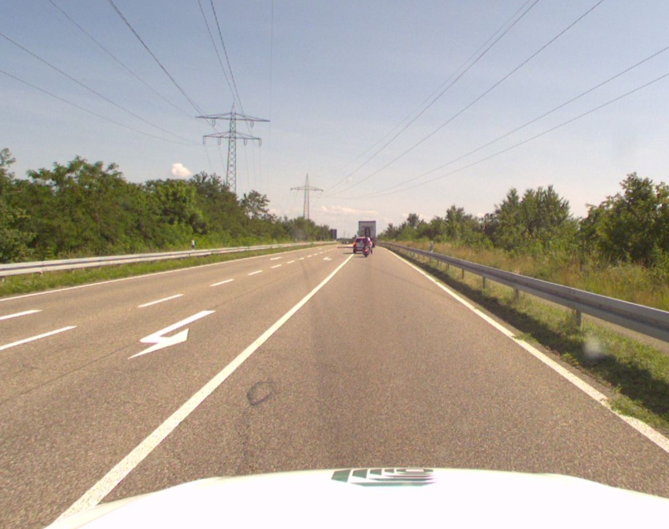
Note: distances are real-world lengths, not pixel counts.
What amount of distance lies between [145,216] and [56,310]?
3423 cm

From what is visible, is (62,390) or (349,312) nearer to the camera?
(62,390)

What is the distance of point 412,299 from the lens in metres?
15.2

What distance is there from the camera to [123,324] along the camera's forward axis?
36.3ft

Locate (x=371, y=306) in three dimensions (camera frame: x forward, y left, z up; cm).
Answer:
(1368, -84, -89)

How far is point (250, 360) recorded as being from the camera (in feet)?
25.3

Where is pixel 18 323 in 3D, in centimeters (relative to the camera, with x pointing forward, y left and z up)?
(1138, 548, -101)

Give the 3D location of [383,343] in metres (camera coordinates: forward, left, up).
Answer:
(8.93, -0.73, -1.10)

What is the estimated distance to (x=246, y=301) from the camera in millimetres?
15130

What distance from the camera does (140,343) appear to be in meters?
9.10

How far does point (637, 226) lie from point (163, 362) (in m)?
18.8

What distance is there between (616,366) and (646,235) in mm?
17245

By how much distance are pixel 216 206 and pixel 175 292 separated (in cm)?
6359

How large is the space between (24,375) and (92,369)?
690 millimetres

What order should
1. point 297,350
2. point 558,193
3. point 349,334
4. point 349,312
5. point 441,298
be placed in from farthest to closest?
point 558,193 > point 441,298 > point 349,312 > point 349,334 > point 297,350

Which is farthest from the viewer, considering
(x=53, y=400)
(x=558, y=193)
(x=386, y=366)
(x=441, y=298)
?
(x=558, y=193)

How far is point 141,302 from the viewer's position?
49.3 feet

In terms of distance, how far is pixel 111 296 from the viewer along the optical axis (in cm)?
1646

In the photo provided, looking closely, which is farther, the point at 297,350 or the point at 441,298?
the point at 441,298

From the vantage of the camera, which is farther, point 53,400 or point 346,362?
point 346,362

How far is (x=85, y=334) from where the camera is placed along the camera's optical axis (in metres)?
10.1

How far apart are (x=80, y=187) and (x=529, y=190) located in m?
52.9

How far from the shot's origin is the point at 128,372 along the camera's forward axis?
23.6 feet
